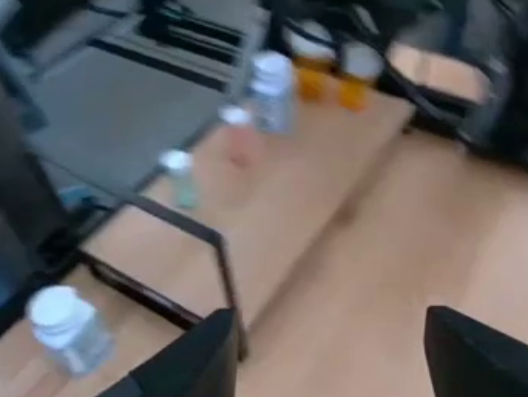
- In this frame rotated by 180 degrees, is the white cap at x=176, y=159 to the left or right of the white bottle at x=70, y=329?
= left
- To keep clear of the white cap at x=176, y=159, should the operator jog the gripper to the right or left, as seen in the camera image?
= right
- Suppose you tipped the photo onto its side so its top edge faced right. Which of the white bottle at x=70, y=329 or the white cap at x=176, y=159 would sit nearer the left edge?
= the white bottle
